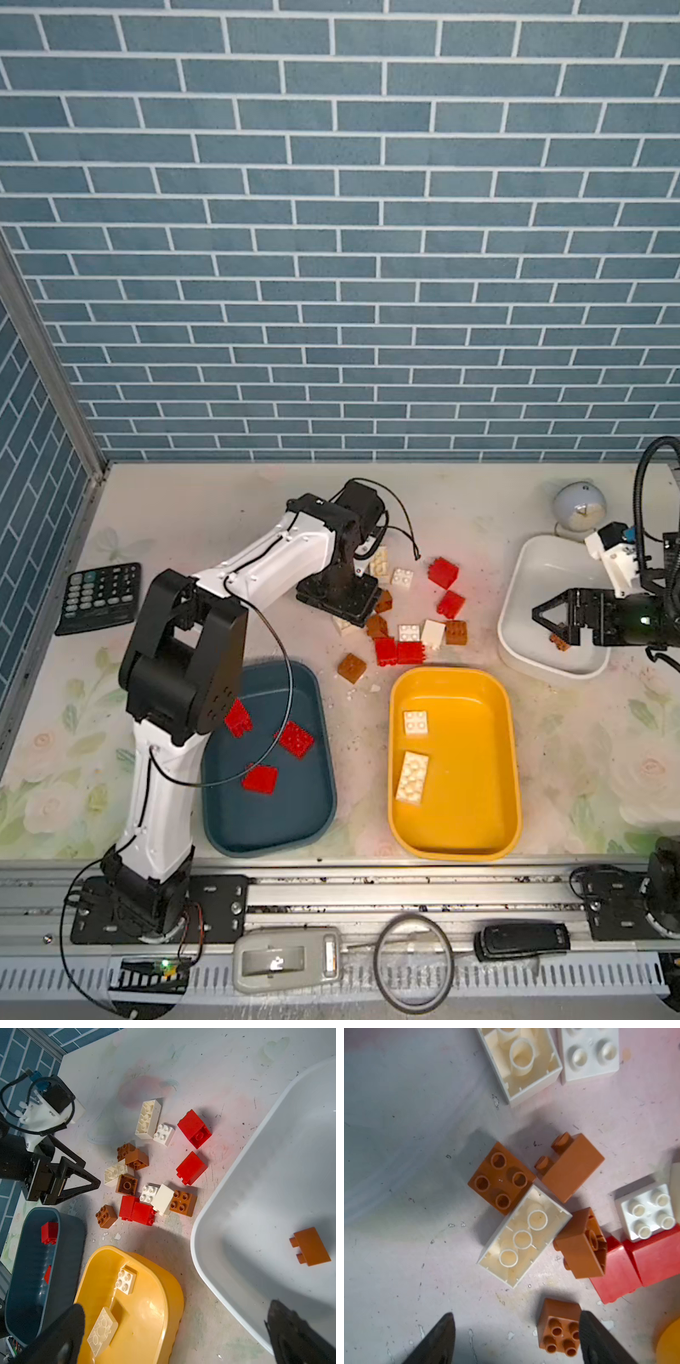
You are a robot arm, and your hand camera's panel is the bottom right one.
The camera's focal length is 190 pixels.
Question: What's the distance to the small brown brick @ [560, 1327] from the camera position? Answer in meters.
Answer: 0.136 meters

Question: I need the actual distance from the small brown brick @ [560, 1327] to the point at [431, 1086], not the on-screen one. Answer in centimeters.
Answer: 18.3 centimeters

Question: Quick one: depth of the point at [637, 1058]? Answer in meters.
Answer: 0.122 meters

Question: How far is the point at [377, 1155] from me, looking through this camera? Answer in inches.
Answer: 5.5 inches

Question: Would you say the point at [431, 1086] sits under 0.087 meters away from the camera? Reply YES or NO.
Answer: NO

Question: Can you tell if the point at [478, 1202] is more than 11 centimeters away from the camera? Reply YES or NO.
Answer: YES

